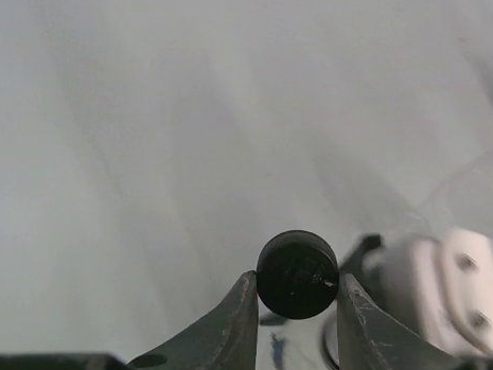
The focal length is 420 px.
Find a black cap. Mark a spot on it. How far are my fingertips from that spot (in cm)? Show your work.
Where the fingertips would meet: at (299, 284), depth ~ 14.9 cm
Black cap: at (297, 275), depth ~ 14.0 cm
Forward = object depth - fingertip depth = 14.0 - 14.9 = -0.9 cm
Right of the fingertips ~ -0.1 cm
Down from the fingertips ~ -0.4 cm
Distance = sqrt(forward**2 + right**2 + down**2) = sqrt((-0.9)**2 + (-0.1)**2 + (-0.4)**2) = 1.0 cm
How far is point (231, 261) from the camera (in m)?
0.364
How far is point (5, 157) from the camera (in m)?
0.337
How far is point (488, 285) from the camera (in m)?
0.142
